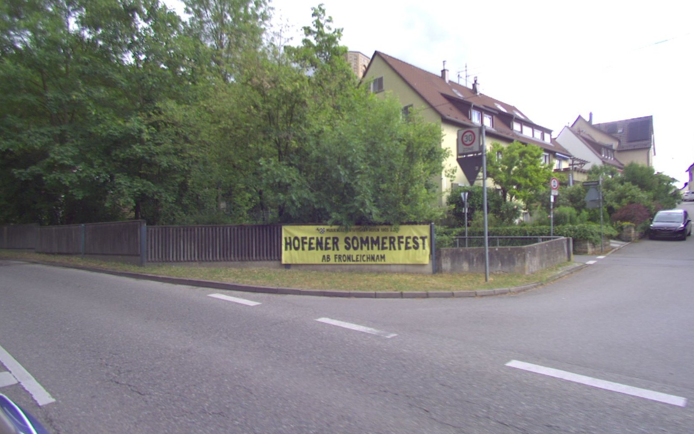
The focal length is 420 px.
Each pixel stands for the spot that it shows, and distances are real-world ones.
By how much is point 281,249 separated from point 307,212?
4.16ft

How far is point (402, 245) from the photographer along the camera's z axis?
1110cm

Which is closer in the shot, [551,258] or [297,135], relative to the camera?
[297,135]

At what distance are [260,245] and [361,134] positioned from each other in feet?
13.2

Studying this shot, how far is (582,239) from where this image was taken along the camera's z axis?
61.7 ft

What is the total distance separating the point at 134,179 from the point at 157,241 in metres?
6.30

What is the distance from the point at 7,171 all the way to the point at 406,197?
58.6 ft

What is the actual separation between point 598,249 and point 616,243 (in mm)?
5210

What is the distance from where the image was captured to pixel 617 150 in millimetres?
52913

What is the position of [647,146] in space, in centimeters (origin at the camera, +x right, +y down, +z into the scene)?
(3719, -842, 5062)

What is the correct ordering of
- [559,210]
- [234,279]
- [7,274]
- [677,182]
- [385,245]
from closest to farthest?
[234,279]
[385,245]
[7,274]
[559,210]
[677,182]

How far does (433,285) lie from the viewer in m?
8.91

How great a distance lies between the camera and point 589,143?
4963cm

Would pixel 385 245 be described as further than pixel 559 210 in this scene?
No

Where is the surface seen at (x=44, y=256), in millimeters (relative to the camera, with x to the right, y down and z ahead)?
(-10830, 1374, 15558)

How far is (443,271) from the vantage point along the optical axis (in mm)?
11074

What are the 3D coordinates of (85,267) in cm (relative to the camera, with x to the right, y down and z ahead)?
(-766, 144, 1267)

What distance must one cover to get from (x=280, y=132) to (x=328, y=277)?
14.1ft

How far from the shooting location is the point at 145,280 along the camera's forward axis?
10261 mm

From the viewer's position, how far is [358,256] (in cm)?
1124

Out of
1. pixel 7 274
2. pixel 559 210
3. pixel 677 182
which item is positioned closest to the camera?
pixel 7 274

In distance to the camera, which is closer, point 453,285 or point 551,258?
point 453,285

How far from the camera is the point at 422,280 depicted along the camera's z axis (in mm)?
9473
